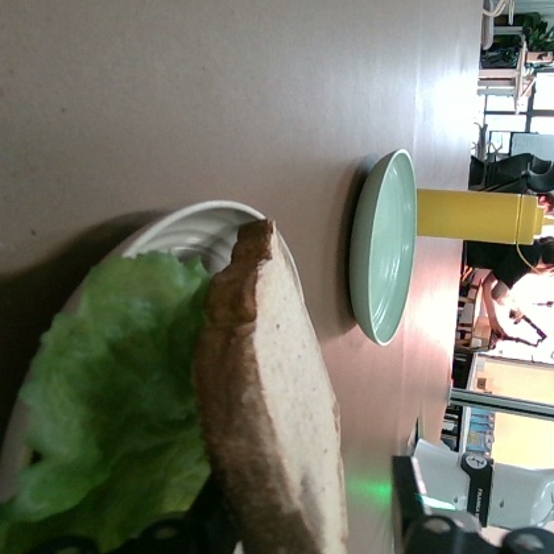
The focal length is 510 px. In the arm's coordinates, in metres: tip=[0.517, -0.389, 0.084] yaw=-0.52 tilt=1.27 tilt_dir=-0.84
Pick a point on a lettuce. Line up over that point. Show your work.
Lettuce: at (107, 393)
Where the gripper would land: (319, 483)
Error right in the image: about -0.027 m
Error up in the image: about 0.043 m
Image right, in the arm's axes = (cos(yaw), sin(yaw)) = (cos(-0.52), sin(-0.52)) = (0.868, -0.497)
Image up, in the arm's axes = (-sin(yaw), cos(yaw)) = (0.497, 0.868)
Move = error right * image right + error up * image up = -0.027 * (0.868, -0.497) + 0.043 * (0.497, 0.868) = (-0.002, 0.051) m
New position = tip + move = (0.517, -0.389) + (-0.002, 0.051) = (0.515, -0.338) m
Length of the move = sqrt((-0.002)^2 + 0.051^2) = 0.051 m
Already lined up (within 0.02 m)? 0.051 >= 0.02, so no
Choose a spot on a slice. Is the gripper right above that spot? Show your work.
Slice: at (269, 409)
Where the gripper would land: (319, 483)
Error right in the image: about -0.030 m
Error up in the image: about 0.051 m
Image right, in the arm's axes = (cos(yaw), sin(yaw)) = (cos(-0.52), sin(-0.52)) = (0.868, -0.497)
Image up, in the arm's axes = (-sin(yaw), cos(yaw)) = (0.497, 0.868)
Move = error right * image right + error up * image up = -0.030 * (0.868, -0.497) + 0.051 * (0.497, 0.868) = (-0.001, 0.059) m
New position = tip + move = (0.517, -0.389) + (-0.001, 0.059) = (0.516, -0.330) m
Length of the move = sqrt((-0.001)^2 + 0.059^2) = 0.059 m
Lined up (within 0.02 m)? 0.059 >= 0.02, so no
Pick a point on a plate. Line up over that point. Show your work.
Plate: at (383, 239)
Where the gripper would land: (319, 483)
Error right in the image: about 0.411 m
Error up in the image: about -0.045 m (measured parallel to the ground, though from here the point appears above the landing spot)
Image right, in the arm's axes = (cos(yaw), sin(yaw)) = (cos(-0.52), sin(-0.52)) = (0.868, -0.497)
Image up, in the arm's axes = (-sin(yaw), cos(yaw)) = (0.497, 0.868)
Move = error right * image right + error up * image up = 0.411 * (0.868, -0.497) + (-0.045) * (0.497, 0.868) = (0.334, -0.243) m
New position = tip + move = (0.517, -0.389) + (0.334, -0.243) = (0.851, -0.632) m
Length of the move = sqrt(0.334^2 + (-0.243)^2) = 0.413 m
Already lined up (within 0.02 m)? 0.413 >= 0.02, so no
